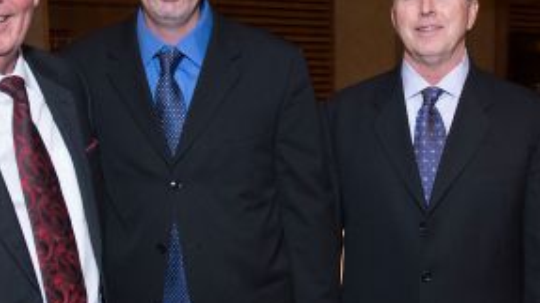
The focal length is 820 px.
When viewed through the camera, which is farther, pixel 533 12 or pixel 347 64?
pixel 533 12

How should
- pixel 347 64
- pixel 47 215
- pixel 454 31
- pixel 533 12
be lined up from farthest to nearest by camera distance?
pixel 533 12 > pixel 347 64 > pixel 454 31 > pixel 47 215

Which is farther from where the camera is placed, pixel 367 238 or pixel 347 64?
pixel 347 64

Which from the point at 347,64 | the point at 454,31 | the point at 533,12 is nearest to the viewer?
the point at 454,31

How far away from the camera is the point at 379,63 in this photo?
12.2 meters

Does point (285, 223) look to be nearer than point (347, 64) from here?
Yes

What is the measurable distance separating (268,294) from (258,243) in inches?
5.4

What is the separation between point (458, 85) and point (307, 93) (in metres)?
0.40

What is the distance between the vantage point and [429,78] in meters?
2.19

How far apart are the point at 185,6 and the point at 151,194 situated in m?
0.48

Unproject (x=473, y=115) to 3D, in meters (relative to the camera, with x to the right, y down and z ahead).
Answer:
(0.52, -0.09, 2.09)

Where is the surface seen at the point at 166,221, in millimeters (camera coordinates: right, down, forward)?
(-253, 172, 2017)

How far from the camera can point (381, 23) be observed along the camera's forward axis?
1213 cm

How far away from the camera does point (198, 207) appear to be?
2019mm

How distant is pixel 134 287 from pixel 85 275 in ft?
0.46

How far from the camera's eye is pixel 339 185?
2237 millimetres

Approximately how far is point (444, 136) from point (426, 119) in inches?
2.7

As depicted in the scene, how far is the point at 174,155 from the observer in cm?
203

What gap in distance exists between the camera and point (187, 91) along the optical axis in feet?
7.00

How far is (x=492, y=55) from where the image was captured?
13.2m

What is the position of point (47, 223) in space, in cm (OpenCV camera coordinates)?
(-48, 16, 180)

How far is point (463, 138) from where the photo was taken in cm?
208

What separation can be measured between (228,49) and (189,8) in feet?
0.46
